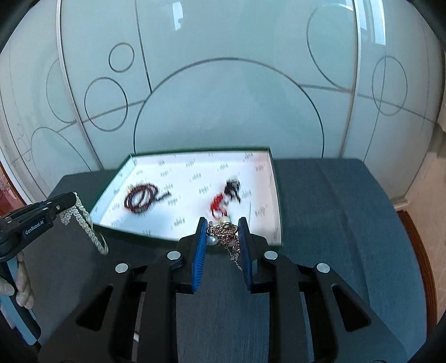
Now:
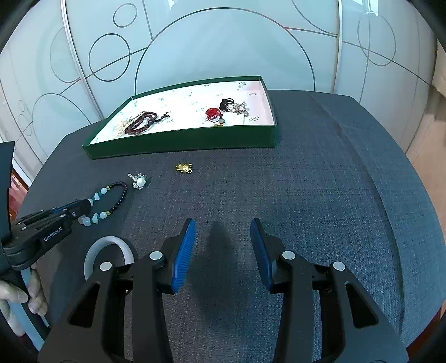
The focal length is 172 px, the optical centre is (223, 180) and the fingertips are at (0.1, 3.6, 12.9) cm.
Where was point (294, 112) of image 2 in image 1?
[302, 198]
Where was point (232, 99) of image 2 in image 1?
[238, 182]
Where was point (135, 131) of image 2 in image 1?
[136, 208]
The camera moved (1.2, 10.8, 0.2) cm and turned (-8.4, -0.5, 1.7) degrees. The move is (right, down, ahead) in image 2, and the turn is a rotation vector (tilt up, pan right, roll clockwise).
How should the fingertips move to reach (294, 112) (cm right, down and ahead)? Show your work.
Match in image 1: (302, 198)
Lens distortion: too large to triangulate
Depth ≈ 26.9 cm
Right of the camera ≈ 12.6 cm
Down from the camera ≈ -12.0 cm
Offset = (right, down, depth) − fingertips = (12.6, -12.0, 26.9) − (0.1, 3.6, 12.9) = (12.5, -15.6, 14.0) cm
Is that point where the fingertips would close? no
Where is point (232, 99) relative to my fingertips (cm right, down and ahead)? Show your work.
Match in image 1: (238, 182)
Lens distortion: too large to triangulate
Depth ≈ 29.4 cm
Right of the camera ≈ 1.8 cm
Down from the camera ≈ -14.9 cm
Offset = (right, down, depth) − fingertips = (1.8, -14.9, 29.4) − (0.1, 3.6, 12.9) = (1.7, -18.5, 16.5) cm
Is that point where the fingertips would close? no
